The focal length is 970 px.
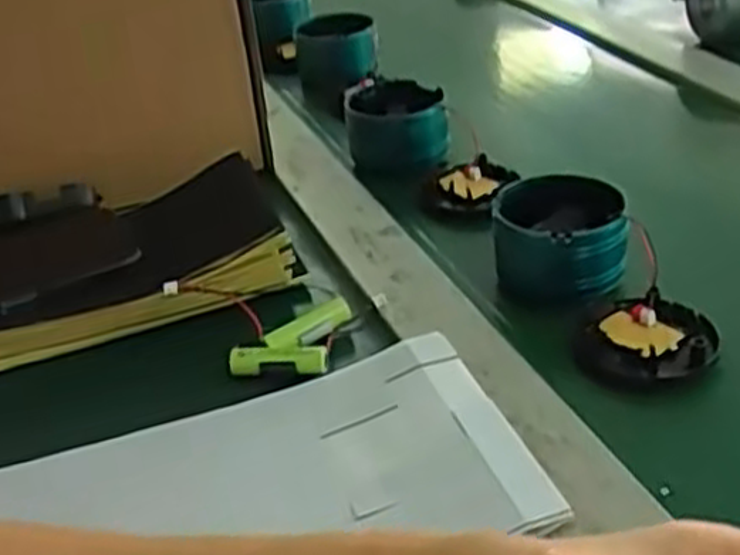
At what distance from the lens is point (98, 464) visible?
0.47 metres

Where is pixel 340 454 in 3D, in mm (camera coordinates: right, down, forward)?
(-14, 85, 467)

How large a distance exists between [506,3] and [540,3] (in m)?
0.10

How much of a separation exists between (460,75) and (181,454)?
95.6cm

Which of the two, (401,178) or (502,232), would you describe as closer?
(502,232)

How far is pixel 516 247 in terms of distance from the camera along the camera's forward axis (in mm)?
537

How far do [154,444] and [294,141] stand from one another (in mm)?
360

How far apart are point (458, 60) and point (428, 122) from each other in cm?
66.9

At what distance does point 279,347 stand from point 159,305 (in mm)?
77

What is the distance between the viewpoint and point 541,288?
0.55 metres

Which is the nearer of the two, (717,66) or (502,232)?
(502,232)

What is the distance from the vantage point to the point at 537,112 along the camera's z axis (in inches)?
52.41

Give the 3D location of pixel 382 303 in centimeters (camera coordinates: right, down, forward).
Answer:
(0.7, 1.4, 54.8)

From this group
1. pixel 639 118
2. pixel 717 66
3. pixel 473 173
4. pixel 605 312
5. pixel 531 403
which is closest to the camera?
pixel 531 403

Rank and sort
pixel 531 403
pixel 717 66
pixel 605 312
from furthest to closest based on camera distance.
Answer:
pixel 717 66 → pixel 605 312 → pixel 531 403

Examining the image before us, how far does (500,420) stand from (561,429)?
0.03 m

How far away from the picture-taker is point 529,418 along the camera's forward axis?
461 millimetres

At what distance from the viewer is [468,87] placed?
134.9 cm

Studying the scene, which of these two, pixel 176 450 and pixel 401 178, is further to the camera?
pixel 401 178

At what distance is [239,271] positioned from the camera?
21.54 inches

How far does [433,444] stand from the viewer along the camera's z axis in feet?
1.48

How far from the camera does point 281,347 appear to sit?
50.8cm

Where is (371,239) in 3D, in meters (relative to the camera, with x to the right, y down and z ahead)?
(0.001, -0.024, 0.618)
